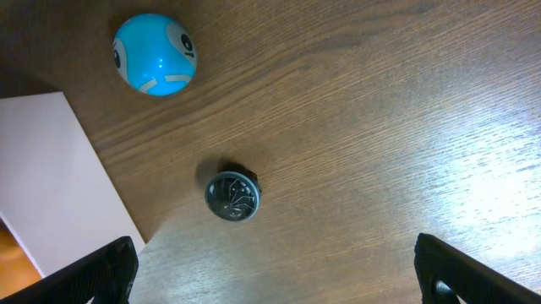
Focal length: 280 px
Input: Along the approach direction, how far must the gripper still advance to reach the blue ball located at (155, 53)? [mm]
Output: About 129 mm.
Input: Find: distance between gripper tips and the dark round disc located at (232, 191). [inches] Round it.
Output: About 6 in.
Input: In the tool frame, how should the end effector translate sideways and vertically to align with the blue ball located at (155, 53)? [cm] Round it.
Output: 8 cm to the left / 5 cm up.
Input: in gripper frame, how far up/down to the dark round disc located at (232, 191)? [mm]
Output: 67 mm down.
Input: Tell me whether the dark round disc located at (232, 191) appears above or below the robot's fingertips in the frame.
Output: Above.
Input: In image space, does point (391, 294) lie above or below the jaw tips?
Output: Below.
